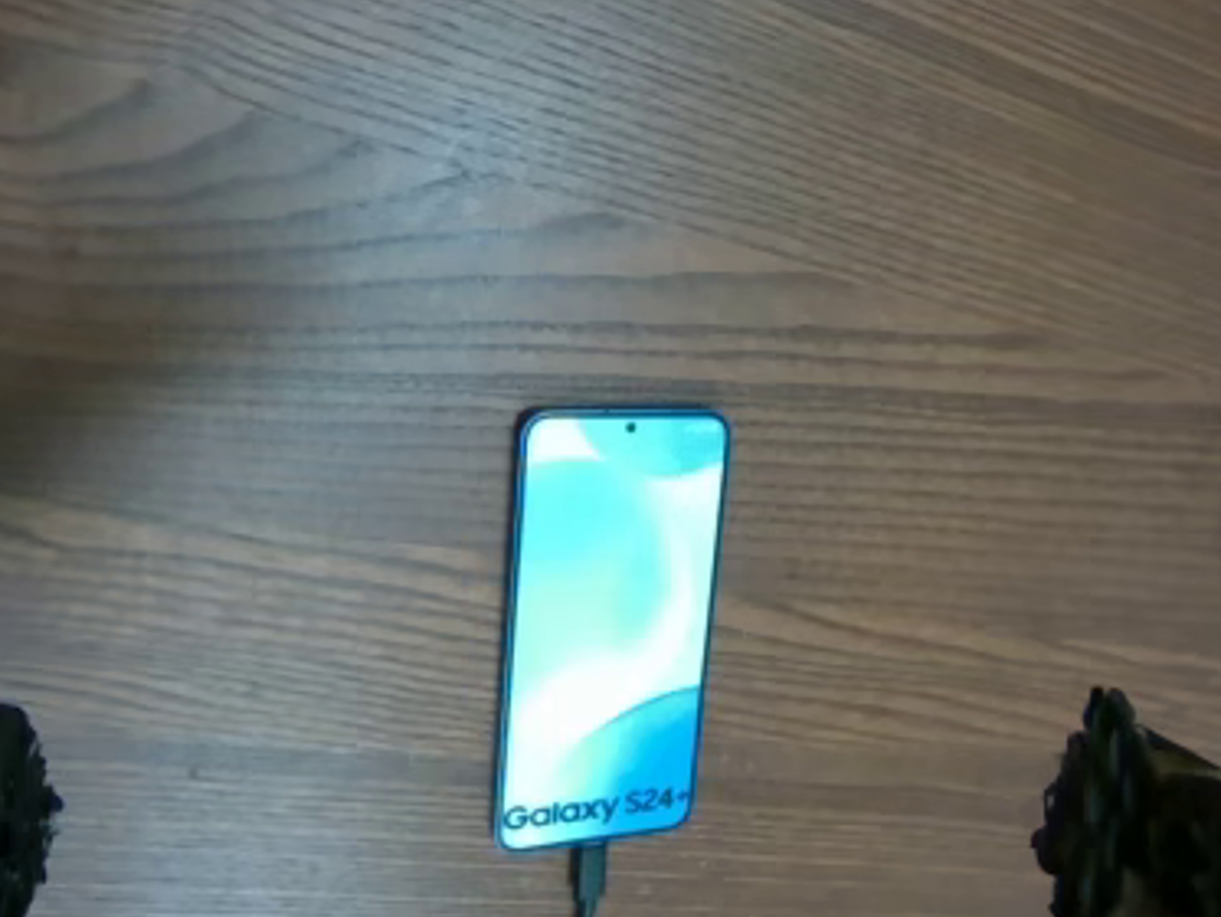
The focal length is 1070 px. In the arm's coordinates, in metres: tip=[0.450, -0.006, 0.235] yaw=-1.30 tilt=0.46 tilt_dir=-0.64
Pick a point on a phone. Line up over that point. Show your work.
Phone: at (620, 469)
Spot straight below the gripper: (270, 364)
Gap right in the picture ≈ 0.111 m
Gap up in the picture ≈ -0.039 m
Picture right, in the arm's axes = (cos(yaw), sin(yaw)) = (cos(-1.30), sin(-1.30)) = (0.267, -0.964)
Picture up, in the arm's axes = (-sin(yaw), cos(yaw)) = (0.964, 0.267)
Move = gap right × picture right + gap up × picture up = 0.111 × (0.267, -0.964) + (-0.039) × (0.964, 0.267) = (-0.008, -0.117) m
Target = tip + move = (0.450, -0.006) + (-0.008, -0.117) = (0.442, -0.123) m
Distance to move = √((-0.008)² + (-0.117)²) = 0.117 m
Already lined up (within 0.02 m)? 0.117 ≥ 0.02, so no
